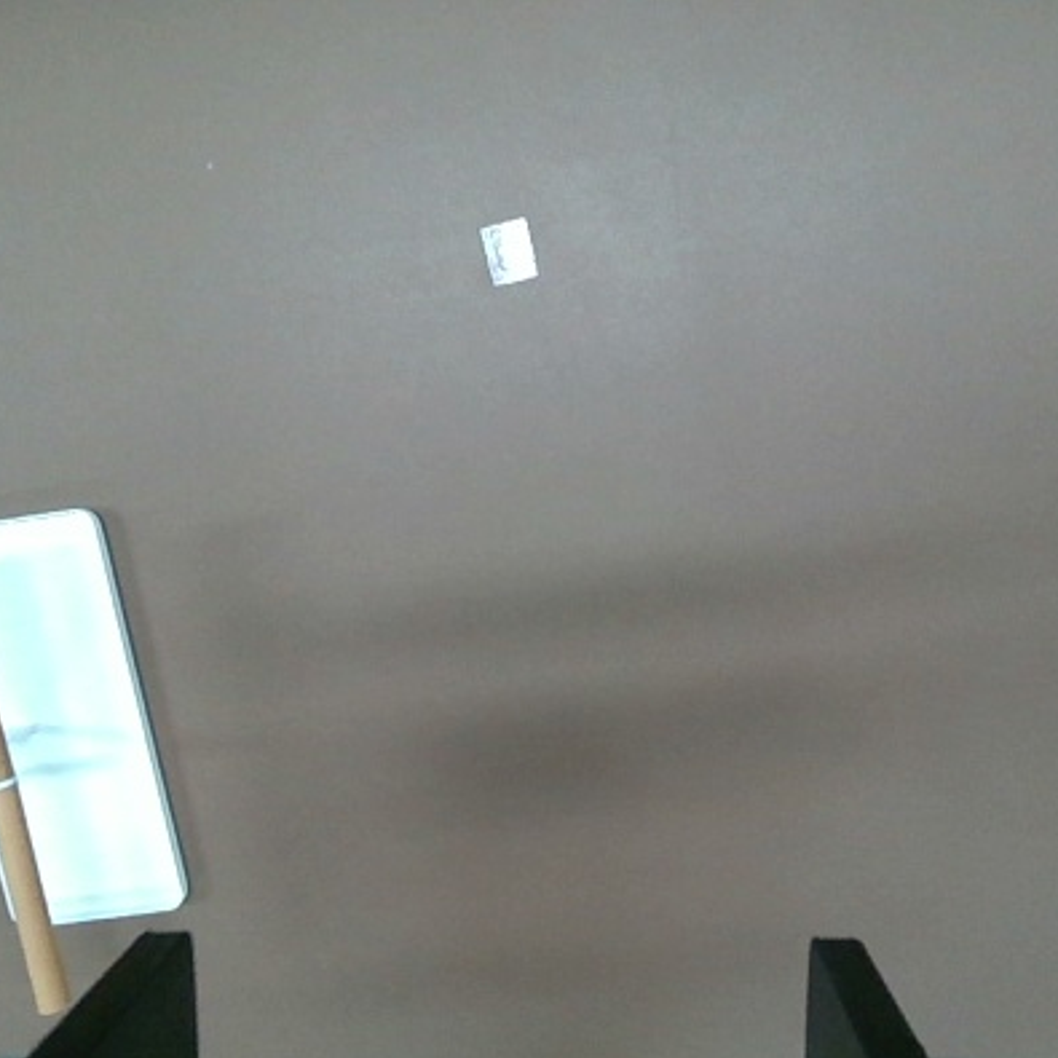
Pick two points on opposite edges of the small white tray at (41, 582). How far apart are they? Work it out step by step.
Physical size ≈ 23.6 cm
Edges: (2, 521), (101, 916)
Size in the image = √((101 − 2)² + (916 − 521)²) = 407 px
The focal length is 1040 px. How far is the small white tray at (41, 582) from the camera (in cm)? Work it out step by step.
Distance from the camera = focal length × physical size ÷ size in the image = 1040 × 23.6 ÷ 407 = 60.3 cm
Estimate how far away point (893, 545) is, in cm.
56.0
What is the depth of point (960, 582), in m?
0.563
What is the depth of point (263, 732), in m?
0.589
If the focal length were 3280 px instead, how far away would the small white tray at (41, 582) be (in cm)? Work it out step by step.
Distance from the camera = focal length × physical size ÷ size in the image = 3280 × 23.6 ÷ 407 = 190.2 cm
